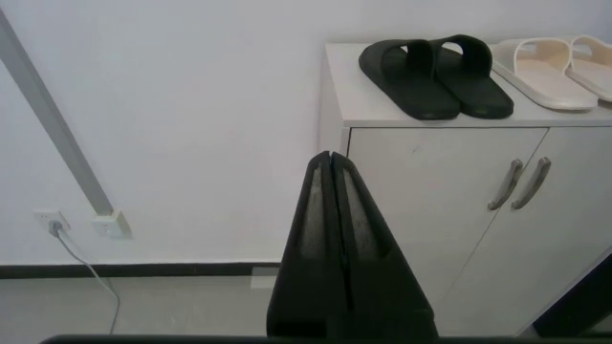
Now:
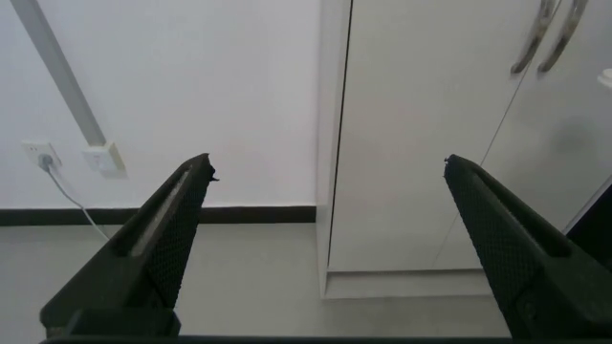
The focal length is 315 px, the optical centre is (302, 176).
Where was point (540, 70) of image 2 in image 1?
[514, 207]
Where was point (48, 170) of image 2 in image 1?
[57, 235]
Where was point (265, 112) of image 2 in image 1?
[265, 187]
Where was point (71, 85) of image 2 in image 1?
[82, 168]
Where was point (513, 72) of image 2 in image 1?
[490, 208]
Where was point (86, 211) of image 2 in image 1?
[91, 266]
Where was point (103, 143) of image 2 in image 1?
[111, 212]
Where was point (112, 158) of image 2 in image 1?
[119, 225]
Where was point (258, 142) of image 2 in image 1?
[258, 211]
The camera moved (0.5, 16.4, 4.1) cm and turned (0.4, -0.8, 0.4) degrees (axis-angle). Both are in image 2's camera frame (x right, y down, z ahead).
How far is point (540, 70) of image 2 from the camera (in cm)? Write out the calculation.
Same point in image 1: (514, 207)
Lens distortion: small
With the camera's turn undone = (514, 207) rotated by (-0.4, 0.8, -0.4) degrees = (521, 208)
Shift in y = 208 - 70 = 138 px
Pixels from centre = 208 - 176 = 32 px
Depth = (focal length × move down - pixels from centre × move ahead) / shift = (315 × 16.4 - 32 × 4.1) / 138 = (5166 - 131.2) / 138 = 5034.8 / 138 = 36.5 cm
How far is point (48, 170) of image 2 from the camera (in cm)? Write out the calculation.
Same point in image 1: (57, 235)
Lens distortion: small
With the camera's turn undone = (57, 235) rotated by (-0.4, 0.8, -0.4) degrees = (64, 238)
Shift in y = 238 - 170 = 68 px
Pixels from centre = 238 - 176 = 62 px
Depth = (focal length × move down - pixels from centre × move ahead) / shift = (315 × 16.4 - 62 × 4.1) / 68 = (5166 - 254.2) / 68 = 4911.8 / 68 = 72.2 cm
